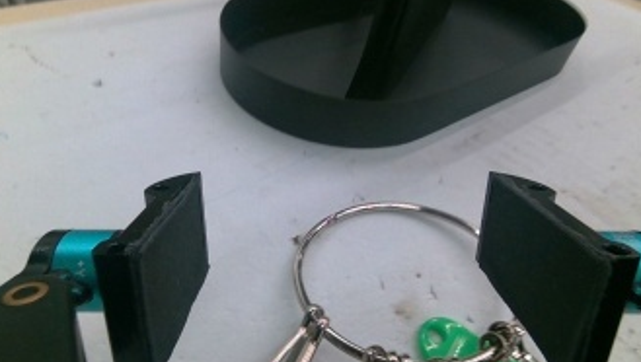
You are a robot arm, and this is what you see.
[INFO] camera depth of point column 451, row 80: 0.297m
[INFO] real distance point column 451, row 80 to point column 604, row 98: 0.113m
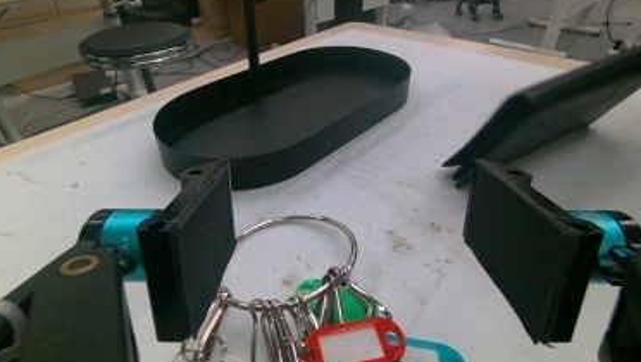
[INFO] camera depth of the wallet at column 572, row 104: 0.254m
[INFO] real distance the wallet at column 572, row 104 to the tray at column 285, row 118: 0.250m
